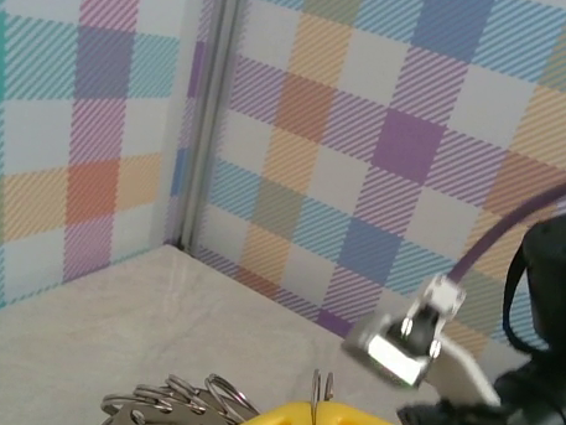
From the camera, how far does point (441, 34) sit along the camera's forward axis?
2.151ft

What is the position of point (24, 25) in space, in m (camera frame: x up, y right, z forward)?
(0.197, -0.273, 0.541)

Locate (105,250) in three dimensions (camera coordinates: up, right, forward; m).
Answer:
(-0.061, -0.278, 0.779)

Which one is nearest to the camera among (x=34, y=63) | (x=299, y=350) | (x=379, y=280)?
(x=34, y=63)

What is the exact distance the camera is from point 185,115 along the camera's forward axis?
2.709 feet

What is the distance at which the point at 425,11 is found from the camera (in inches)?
26.03

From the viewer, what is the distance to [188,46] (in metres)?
0.770

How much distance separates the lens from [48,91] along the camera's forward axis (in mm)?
595

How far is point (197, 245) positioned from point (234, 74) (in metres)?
0.322

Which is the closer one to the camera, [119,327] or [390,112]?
[119,327]

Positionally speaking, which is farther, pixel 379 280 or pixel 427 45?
pixel 379 280

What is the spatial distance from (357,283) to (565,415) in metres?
0.563

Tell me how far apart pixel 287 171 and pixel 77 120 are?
1.064 ft

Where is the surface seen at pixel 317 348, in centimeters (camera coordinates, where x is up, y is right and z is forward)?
(-20.0, 5.1, 70.1)

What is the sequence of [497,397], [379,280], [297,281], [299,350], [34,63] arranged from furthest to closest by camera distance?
[297,281]
[379,280]
[299,350]
[34,63]
[497,397]

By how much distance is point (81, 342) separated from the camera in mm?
597

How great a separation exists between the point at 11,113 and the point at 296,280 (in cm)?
49.1

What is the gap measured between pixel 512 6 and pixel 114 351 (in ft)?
2.145

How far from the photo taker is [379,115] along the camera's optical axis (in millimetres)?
721

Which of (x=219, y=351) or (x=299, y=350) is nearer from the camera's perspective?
(x=219, y=351)

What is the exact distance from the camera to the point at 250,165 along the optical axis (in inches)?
33.38

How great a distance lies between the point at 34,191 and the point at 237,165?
1.097ft

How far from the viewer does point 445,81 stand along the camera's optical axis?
665mm
